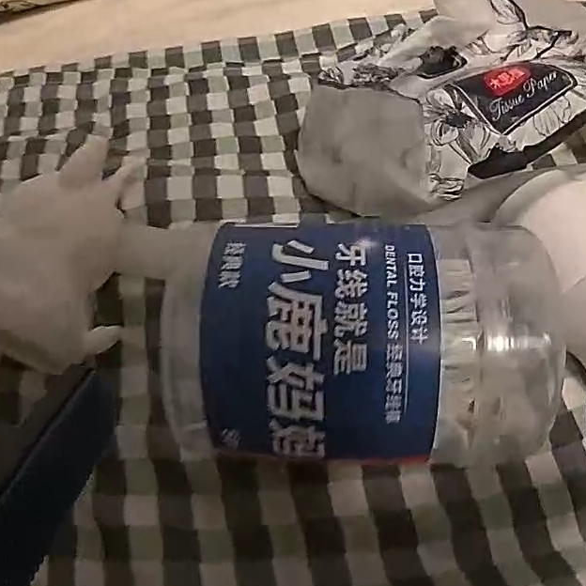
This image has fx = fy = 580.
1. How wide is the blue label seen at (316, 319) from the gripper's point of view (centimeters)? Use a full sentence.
To grasp the blue label seen at (316, 319), the gripper must open about 5.0 centimeters.
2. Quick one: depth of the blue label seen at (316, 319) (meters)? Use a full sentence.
The blue label seen at (316, 319) lies at roughly 0.117 meters from the camera.
